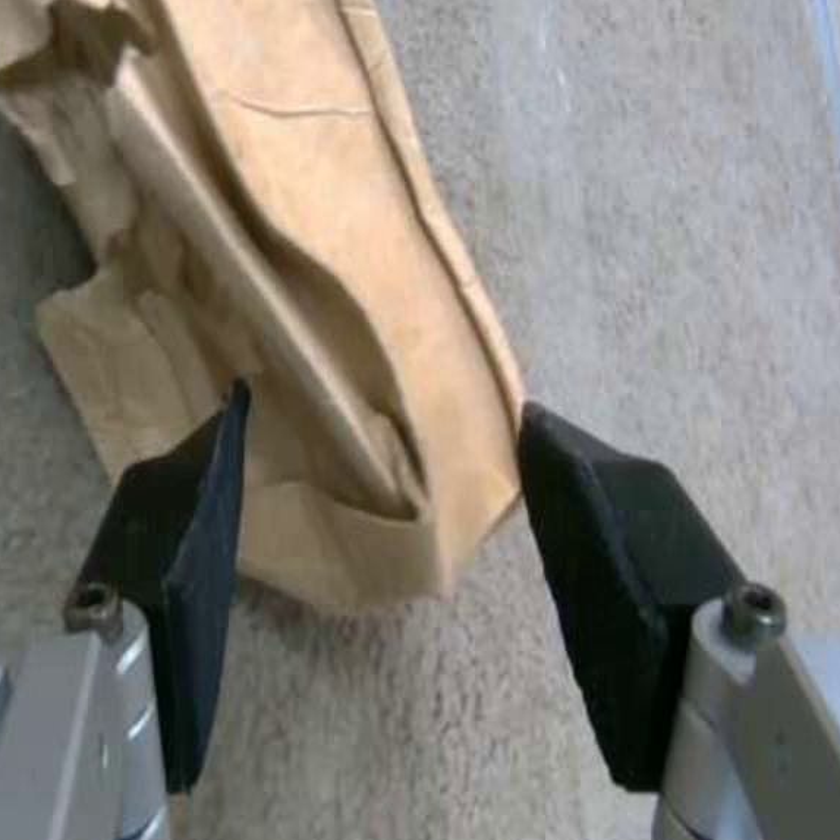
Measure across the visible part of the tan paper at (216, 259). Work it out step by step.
True size ≈ 8.5 cm
Opposite edges: (40, 329), (429, 177)
Size in pixels = √((429 − 40)² + (329 − 177)²) = 418 px
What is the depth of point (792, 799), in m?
0.071
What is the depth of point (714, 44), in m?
0.416
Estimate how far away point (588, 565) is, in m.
0.106
